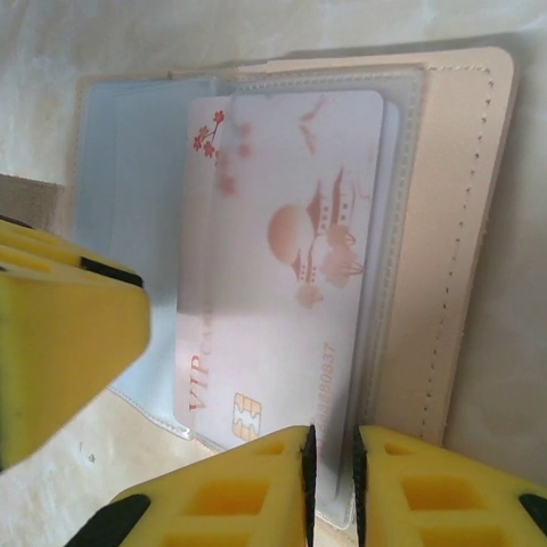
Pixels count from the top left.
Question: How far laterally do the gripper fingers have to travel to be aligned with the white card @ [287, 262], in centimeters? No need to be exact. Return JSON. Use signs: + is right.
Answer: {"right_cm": -1}

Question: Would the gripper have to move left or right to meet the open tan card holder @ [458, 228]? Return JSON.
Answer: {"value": "right"}

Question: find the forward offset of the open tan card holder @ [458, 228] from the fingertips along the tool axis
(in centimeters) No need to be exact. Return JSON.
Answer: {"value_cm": 1}

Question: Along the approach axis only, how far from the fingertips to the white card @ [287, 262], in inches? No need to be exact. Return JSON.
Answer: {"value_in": 1}

